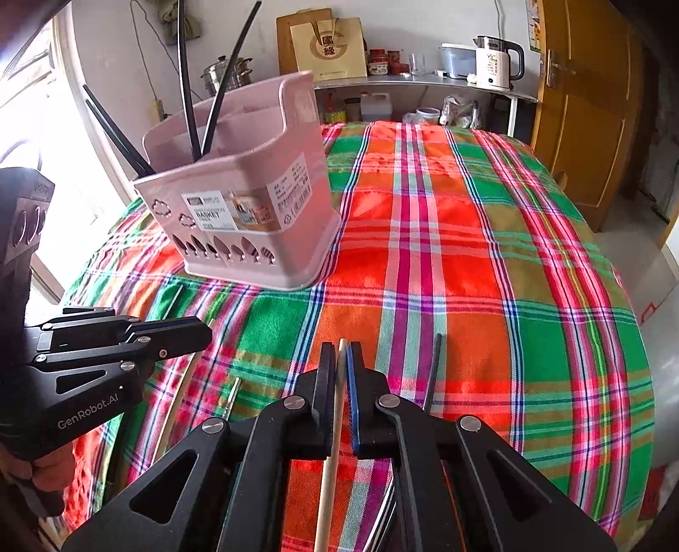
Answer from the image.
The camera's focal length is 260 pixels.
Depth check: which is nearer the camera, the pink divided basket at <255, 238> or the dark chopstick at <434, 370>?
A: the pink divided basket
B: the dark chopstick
B: the dark chopstick
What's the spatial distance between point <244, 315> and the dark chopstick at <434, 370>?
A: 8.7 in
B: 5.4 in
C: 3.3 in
B: 5.4 in
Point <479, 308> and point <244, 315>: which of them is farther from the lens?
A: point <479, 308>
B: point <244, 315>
B: point <244, 315>
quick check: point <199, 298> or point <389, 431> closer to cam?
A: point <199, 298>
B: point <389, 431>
B: point <389, 431>
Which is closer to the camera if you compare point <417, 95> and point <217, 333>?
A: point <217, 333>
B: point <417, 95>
A: point <217, 333>
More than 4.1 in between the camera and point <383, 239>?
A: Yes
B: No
A: Yes
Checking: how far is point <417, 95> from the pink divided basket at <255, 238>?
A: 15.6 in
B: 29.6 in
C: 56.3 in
C: 56.3 in
